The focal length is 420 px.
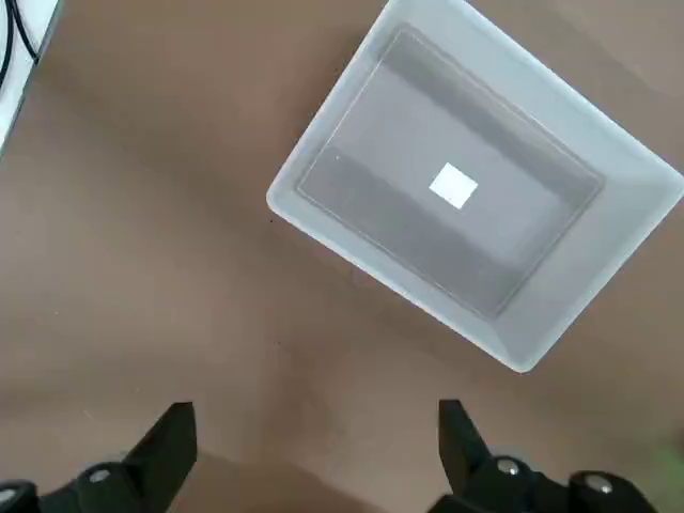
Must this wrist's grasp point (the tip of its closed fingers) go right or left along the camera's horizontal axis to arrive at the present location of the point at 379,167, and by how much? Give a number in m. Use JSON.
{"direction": "right", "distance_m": 0.050}

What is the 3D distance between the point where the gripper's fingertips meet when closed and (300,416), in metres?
0.429

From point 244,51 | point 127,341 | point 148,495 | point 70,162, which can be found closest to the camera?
point 148,495

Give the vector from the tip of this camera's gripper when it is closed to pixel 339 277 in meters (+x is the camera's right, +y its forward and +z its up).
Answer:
(0.004, 0.348, 0.032)

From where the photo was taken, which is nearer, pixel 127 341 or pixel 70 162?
pixel 70 162

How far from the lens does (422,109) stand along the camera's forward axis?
45.4 cm

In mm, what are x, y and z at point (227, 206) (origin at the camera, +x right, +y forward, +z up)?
(-136, 484, 60)

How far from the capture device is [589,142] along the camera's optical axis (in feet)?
1.377

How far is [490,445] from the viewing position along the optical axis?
0.561 metres

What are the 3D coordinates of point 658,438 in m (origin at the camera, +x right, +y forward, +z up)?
(0.426, 0.556, -0.244)

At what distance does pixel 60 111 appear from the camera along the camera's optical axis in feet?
1.505

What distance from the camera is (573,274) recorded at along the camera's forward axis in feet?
1.460

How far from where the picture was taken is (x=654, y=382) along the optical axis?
1.756ft

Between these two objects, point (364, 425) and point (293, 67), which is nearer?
point (293, 67)

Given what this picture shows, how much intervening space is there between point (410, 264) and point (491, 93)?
0.209m

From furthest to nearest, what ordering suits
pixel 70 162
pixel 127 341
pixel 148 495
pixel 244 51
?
pixel 127 341 > pixel 70 162 > pixel 244 51 > pixel 148 495

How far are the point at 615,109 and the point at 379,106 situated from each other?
0.260 m

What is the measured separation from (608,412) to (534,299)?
0.716 feet

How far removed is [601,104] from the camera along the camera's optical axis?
1.484ft

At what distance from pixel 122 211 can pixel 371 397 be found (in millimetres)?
386

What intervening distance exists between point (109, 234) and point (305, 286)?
242 mm

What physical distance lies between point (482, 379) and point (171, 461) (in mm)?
485

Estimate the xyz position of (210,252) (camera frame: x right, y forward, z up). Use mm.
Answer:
(-160, 497, 7)

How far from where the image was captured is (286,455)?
0.567 meters

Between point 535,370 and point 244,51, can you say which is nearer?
point 244,51

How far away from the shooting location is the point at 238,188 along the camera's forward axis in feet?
1.569

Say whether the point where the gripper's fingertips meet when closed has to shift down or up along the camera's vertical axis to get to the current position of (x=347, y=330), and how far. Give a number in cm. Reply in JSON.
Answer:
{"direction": "down", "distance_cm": 3.6}
